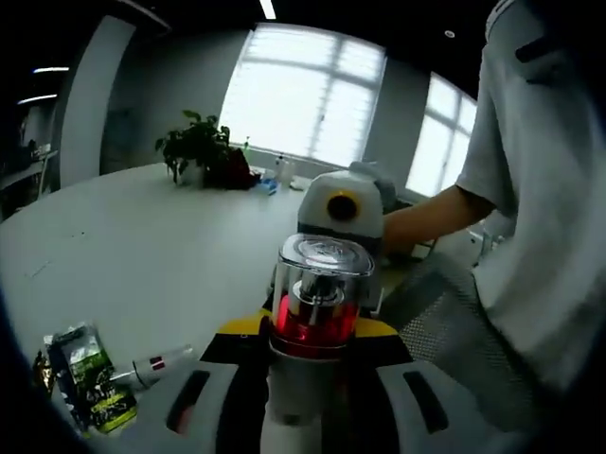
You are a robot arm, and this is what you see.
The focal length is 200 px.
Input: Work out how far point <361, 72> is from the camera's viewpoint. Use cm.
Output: Approximately 188.2 centimeters.
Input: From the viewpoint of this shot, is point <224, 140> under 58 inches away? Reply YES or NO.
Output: YES
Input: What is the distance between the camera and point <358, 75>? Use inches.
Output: The camera is 74.8 inches from point <358, 75>.
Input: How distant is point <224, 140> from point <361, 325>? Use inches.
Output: I'd say 37.6 inches.
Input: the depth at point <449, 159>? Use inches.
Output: Somewhere near 87.0 inches.
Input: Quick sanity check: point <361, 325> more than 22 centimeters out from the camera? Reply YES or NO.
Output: NO
